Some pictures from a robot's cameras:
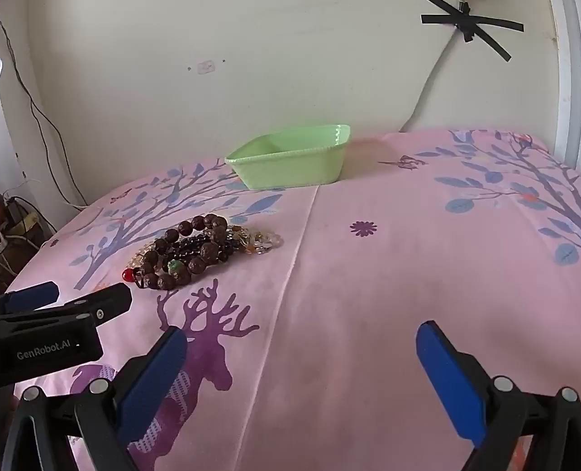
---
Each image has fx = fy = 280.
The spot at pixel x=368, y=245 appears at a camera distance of 0.24 m.
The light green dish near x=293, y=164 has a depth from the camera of 0.34 m.
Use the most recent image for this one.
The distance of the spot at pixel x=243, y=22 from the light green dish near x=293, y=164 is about 0.33 m.
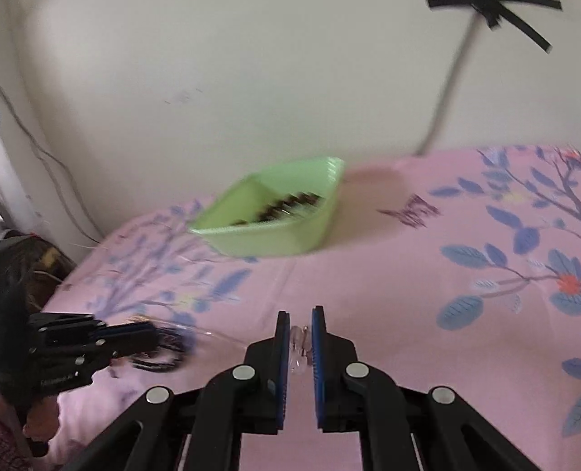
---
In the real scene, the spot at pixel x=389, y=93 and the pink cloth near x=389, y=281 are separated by 0.27 m, point to point.
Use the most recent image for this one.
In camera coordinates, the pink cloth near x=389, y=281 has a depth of 0.23 m.
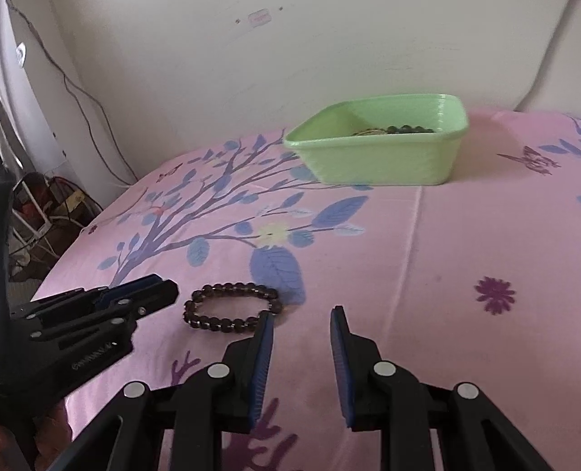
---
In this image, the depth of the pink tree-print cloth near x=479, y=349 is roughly 0.10 m.
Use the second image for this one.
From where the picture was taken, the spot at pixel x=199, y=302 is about 0.29 m away.
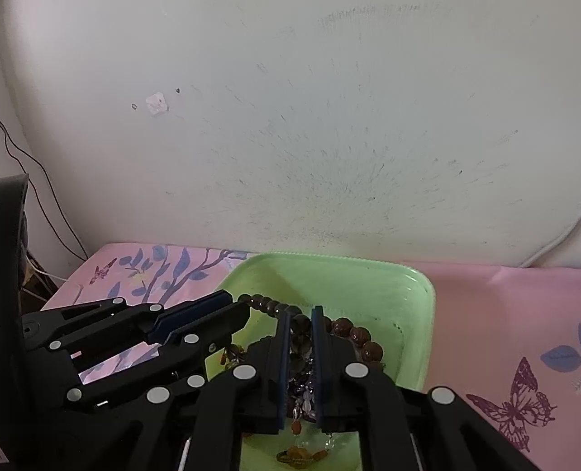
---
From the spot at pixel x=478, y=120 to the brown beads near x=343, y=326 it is 0.18 m.
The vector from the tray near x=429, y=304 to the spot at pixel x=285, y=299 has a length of 0.14 m.
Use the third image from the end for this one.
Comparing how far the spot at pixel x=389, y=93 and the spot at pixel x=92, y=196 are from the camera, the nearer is the spot at pixel x=389, y=93.
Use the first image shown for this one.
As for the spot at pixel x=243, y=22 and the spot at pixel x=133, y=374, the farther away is the spot at pixel x=243, y=22.
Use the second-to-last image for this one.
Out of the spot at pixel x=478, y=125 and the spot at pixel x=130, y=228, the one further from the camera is the spot at pixel x=130, y=228.
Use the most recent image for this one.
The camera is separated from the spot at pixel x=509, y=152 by 0.15 m.
